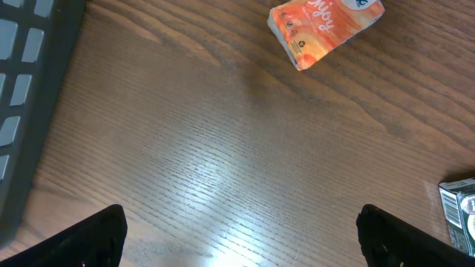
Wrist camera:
Please check if the fingers are aligned to the orange Kleenex tissue pack within 0.04m.
[a] No [b] Yes
a
If the gripper were to line up with the small green Zam-Buk box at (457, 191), would it shift left or right?
[a] left [b] right
b
Teleop check — nudging the hand 0.19m forward, would it still be short of the small green Zam-Buk box?
[a] No [b] Yes
a
Would moving the gripper 0.05m in its pointing direction leave it still before the orange Kleenex tissue pack?
[a] No [b] Yes
b
